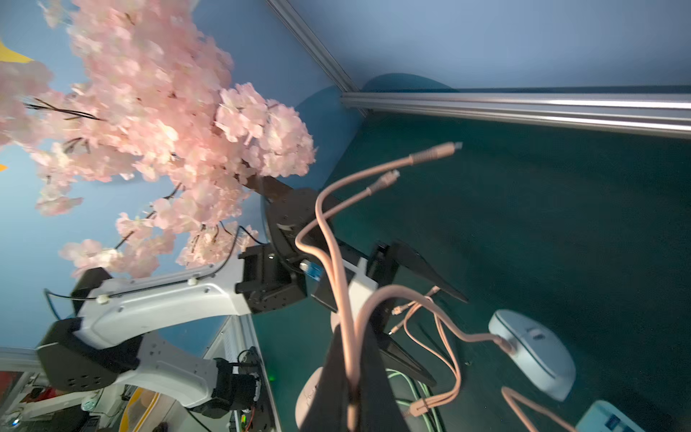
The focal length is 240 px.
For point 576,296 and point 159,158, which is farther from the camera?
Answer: point 159,158
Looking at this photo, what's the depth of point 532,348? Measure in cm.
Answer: 19.1
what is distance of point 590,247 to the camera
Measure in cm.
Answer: 31.3
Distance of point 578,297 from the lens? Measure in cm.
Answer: 30.0
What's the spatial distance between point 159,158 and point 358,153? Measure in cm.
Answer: 50.5
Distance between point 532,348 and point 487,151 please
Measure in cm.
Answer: 36.7
